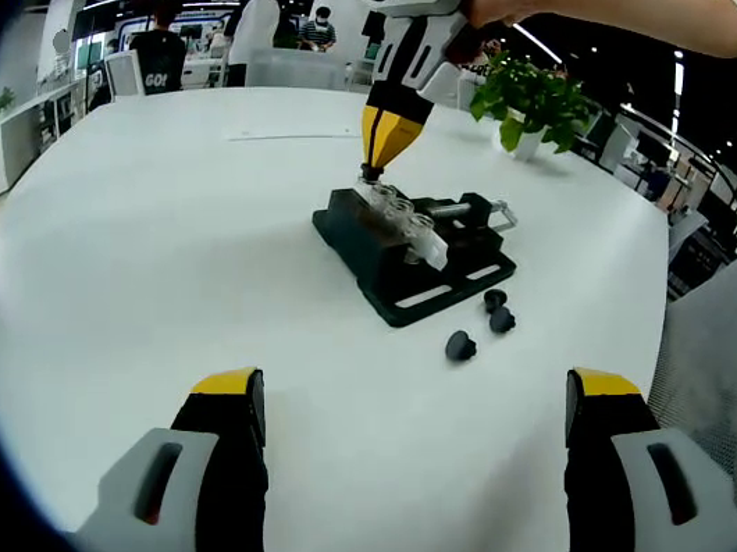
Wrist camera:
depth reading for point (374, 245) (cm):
18
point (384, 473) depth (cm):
11
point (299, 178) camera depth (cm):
33
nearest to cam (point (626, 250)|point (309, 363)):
point (309, 363)
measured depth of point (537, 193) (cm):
48
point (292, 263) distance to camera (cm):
21
